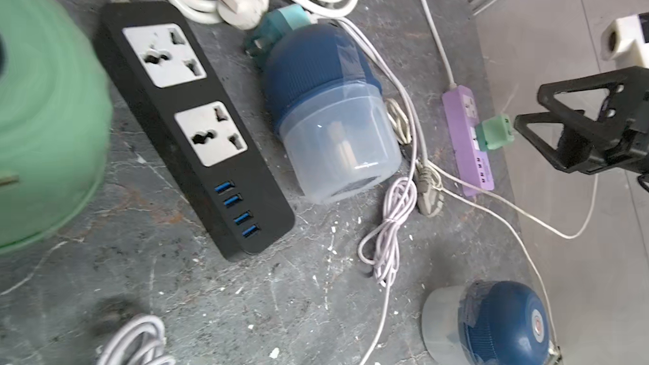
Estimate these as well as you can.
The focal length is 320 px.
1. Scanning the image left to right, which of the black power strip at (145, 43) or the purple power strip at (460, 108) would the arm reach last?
the purple power strip
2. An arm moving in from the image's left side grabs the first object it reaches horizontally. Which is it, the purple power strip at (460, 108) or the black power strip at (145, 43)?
the black power strip
